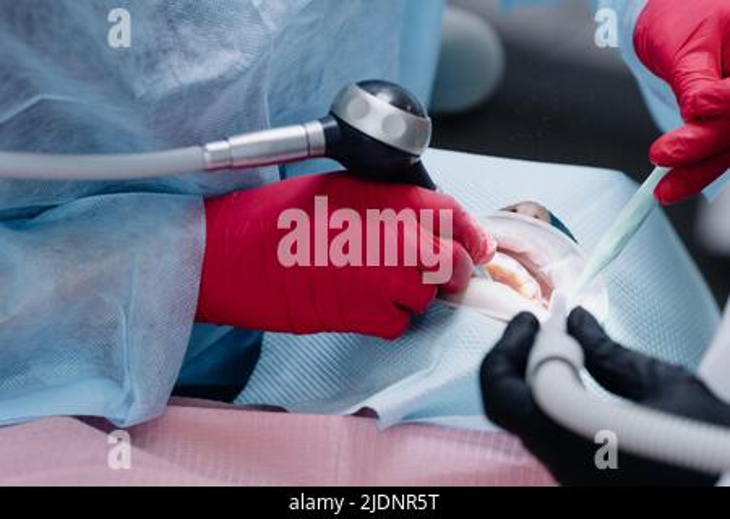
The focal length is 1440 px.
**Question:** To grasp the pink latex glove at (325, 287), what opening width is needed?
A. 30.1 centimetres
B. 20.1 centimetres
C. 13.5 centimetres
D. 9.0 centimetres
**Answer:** D.

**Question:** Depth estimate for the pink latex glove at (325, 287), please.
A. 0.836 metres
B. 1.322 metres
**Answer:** A.

